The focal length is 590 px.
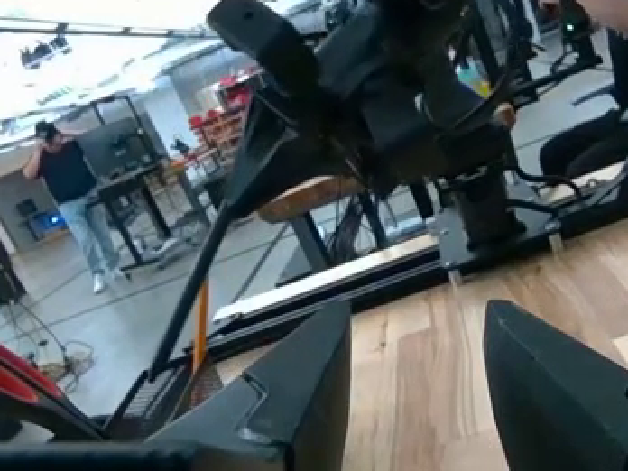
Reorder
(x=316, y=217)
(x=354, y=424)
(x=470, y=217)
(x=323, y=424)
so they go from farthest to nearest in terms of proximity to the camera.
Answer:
(x=316, y=217)
(x=470, y=217)
(x=354, y=424)
(x=323, y=424)

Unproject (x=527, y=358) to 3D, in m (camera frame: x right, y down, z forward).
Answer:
(0.030, 0.017, 0.080)

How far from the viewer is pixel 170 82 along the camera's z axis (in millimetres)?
4803

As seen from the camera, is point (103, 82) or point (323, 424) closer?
point (323, 424)

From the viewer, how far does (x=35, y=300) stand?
4613 mm

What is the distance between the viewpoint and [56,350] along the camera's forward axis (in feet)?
12.711

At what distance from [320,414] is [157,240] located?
5.141 meters

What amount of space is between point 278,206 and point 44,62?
376.5 cm

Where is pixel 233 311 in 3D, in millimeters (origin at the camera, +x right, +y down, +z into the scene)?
(-101, 97, 769)

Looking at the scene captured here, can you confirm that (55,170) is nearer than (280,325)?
No

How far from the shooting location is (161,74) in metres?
4.769

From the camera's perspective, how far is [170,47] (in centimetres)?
470.4

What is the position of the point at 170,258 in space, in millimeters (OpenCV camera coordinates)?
(-1181, 195, 5030)

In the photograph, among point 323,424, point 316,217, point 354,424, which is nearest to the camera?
point 323,424

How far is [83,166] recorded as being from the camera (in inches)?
179.21

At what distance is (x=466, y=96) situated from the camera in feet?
1.273

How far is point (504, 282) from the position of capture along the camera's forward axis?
547 mm

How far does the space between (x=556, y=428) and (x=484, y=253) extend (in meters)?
0.526

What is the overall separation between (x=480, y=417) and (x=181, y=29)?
187.85 inches

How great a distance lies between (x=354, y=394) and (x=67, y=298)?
4772mm

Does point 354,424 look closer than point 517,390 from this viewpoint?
No

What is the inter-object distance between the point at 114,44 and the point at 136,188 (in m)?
1.128

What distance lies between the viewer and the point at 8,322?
13.973ft
